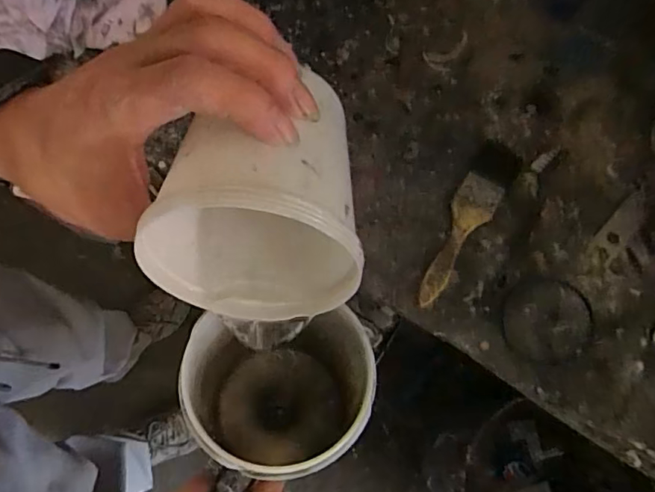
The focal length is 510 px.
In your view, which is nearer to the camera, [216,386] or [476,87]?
[216,386]

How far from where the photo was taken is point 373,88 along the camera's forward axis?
0.595 meters

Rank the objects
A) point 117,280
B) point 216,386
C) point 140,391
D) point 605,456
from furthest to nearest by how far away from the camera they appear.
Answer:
point 117,280, point 140,391, point 605,456, point 216,386

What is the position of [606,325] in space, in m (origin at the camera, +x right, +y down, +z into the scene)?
(0.281, 0.080, 0.514)

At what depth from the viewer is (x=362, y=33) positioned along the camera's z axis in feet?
1.993

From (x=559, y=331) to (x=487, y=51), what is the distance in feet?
1.079

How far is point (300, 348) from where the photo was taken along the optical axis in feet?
1.178

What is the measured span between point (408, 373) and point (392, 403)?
0.078 metres

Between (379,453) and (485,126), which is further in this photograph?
(379,453)

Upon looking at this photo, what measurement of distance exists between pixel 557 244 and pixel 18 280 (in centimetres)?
62.7

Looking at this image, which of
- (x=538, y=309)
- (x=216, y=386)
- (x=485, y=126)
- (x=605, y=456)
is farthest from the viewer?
(x=605, y=456)

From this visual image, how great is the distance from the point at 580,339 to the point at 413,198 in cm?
22.1

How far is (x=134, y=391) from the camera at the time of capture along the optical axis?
113.7cm

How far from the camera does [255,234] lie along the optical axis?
0.262 m

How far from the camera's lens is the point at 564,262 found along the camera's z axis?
20.82 inches

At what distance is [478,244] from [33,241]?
3.775 ft

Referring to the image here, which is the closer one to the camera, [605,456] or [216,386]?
[216,386]

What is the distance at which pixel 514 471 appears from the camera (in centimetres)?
100.2

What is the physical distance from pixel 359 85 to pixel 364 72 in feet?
0.056

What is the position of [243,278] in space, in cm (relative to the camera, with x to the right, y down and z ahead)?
(-4.2, 1.6, 25.7)

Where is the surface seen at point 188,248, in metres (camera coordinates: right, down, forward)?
(-0.068, 0.001, 0.250)

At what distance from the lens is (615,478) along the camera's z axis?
0.901 meters

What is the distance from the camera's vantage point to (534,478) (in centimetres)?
101.1
